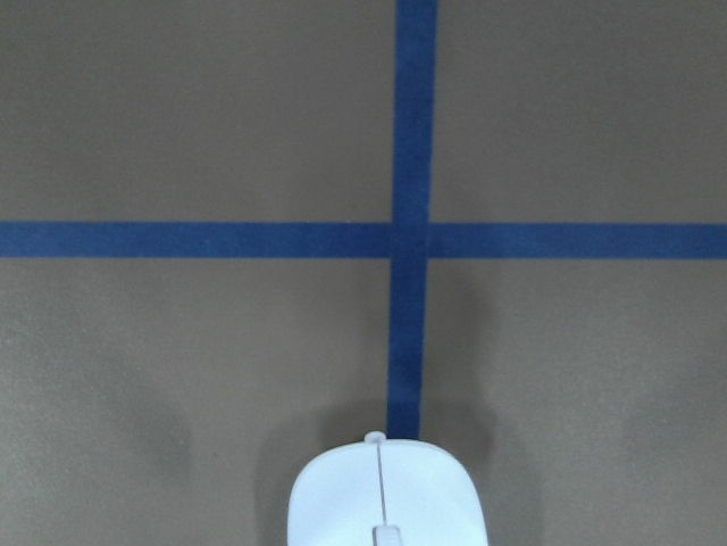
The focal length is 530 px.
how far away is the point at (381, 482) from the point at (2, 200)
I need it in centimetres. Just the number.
12.5

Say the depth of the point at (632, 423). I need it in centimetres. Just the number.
16.0

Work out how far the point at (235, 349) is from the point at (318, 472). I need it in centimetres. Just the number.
4.1

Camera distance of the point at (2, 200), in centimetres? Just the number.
13.8

